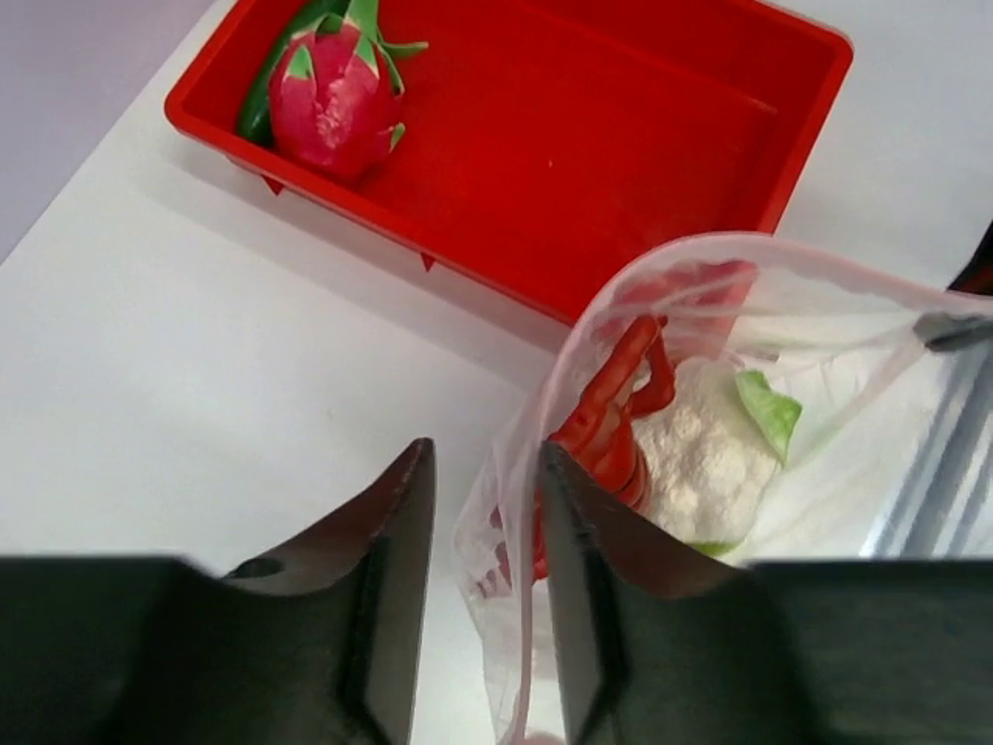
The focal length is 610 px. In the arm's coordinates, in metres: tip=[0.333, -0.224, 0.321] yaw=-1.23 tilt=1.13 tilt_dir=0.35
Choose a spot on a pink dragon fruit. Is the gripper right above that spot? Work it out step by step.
Pink dragon fruit: pixel (335, 86)
Spot straight below the gripper: (496, 513)
Gap right in the picture ≈ -0.117 m
Gap up in the picture ≈ 0.287 m
Picture right, in the arm's axes = (cos(yaw), sin(yaw)) = (cos(-1.23), sin(-1.23)) = (0.334, -0.942)
Picture up, in the arm's axes = (-sin(yaw), cos(yaw)) = (0.942, 0.334)
Move = gap right * picture right + gap up * picture up = -0.117 * (0.334, -0.942) + 0.287 * (0.942, 0.334) = (0.231, 0.206) m
New position = tip + move = (0.333, -0.224) + (0.231, 0.206) = (0.564, -0.018) m
Distance to move = sqrt(0.231^2 + 0.206^2) = 0.310 m
Lined up (within 0.02 m)? 0.310 >= 0.02, so no
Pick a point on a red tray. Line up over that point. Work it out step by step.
Red tray: pixel (584, 132)
Spot straight below the gripper: (496, 513)
Gap right in the picture ≈ 0.070 m
Gap up in the picture ≈ 0.316 m
Picture right, in the arm's axes = (cos(yaw), sin(yaw)) = (cos(-1.23), sin(-1.23)) = (0.334, -0.942)
Picture up, in the arm's axes = (-sin(yaw), cos(yaw)) = (0.942, 0.334)
Move = gap right * picture right + gap up * picture up = 0.070 * (0.334, -0.942) + 0.316 * (0.942, 0.334) = (0.321, 0.040) m
New position = tip + move = (0.333, -0.224) + (0.321, 0.040) = (0.654, -0.184) m
Distance to move = sqrt(0.321^2 + 0.040^2) = 0.323 m
Lined up to begin with (within 0.02 m)? 0.323 >= 0.02, so no
